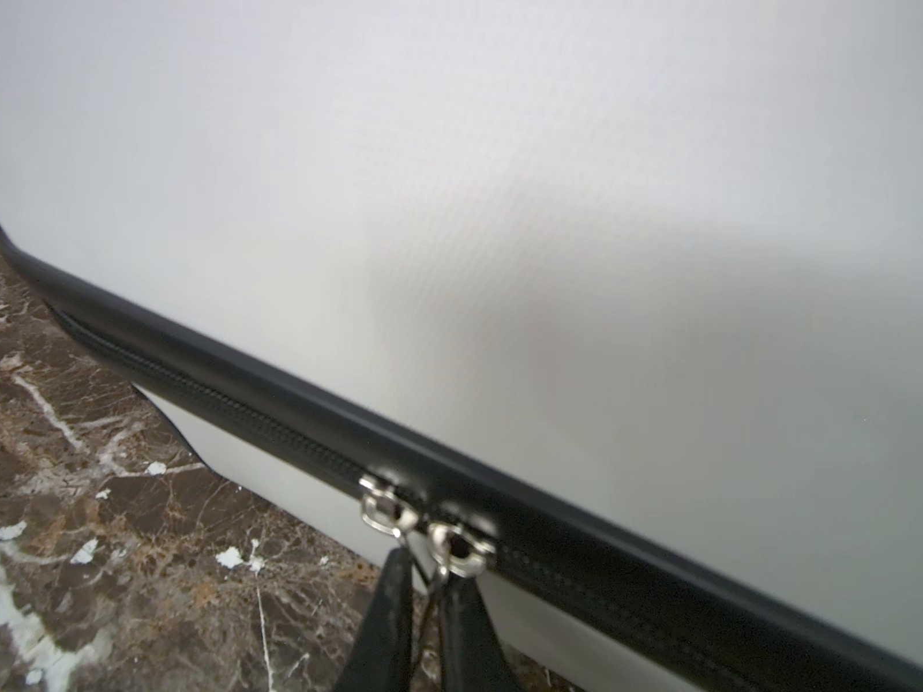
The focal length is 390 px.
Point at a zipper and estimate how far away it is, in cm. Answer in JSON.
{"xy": [482, 558], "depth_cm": 8.0}
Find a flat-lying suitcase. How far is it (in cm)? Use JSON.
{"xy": [551, 267], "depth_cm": 5.0}
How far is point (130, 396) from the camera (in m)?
0.226
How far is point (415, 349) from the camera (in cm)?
6.5
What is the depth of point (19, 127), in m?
0.076
